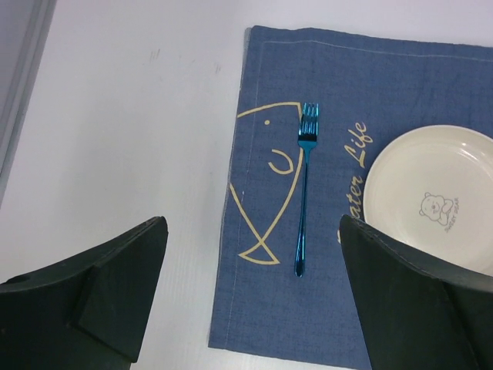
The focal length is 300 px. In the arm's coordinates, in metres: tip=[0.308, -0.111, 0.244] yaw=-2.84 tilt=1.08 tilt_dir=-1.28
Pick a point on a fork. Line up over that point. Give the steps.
Fork: pixel (304, 193)
Spot straight below the gripper: (254, 239)
Gap right in the picture ≈ 0.063 m
Gap up in the picture ≈ 0.056 m
Picture right, in the arm's axes = (cos(yaw), sin(yaw)) = (cos(-2.84), sin(-2.84)) = (-0.955, -0.297)
Picture up, in the arm's axes = (-sin(yaw), cos(yaw)) = (0.297, -0.955)
Move = gap right × picture right + gap up × picture up = 0.063 × (-0.955, -0.297) + 0.056 × (0.297, -0.955) = (-0.044, -0.072) m
Goal = tip + move = (0.308, -0.111) + (-0.044, -0.072) = (0.264, -0.183) m
Length of the move = √((-0.044)² + (-0.072)²) = 0.084 m
Lined up before the move (within 0.02 m)? 0.084 ≥ 0.02, so no
